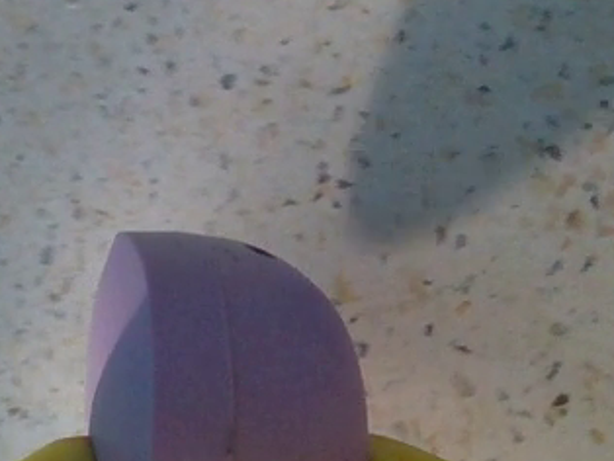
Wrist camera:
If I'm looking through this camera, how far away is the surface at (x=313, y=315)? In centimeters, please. 8.8 cm.
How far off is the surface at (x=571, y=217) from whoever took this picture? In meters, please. 0.108 m.
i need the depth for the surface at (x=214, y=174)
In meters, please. 0.142 m.
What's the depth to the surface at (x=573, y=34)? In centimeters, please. 10.7 cm.
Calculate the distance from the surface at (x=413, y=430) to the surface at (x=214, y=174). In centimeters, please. 5.7 cm.
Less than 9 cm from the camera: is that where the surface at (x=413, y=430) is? No.
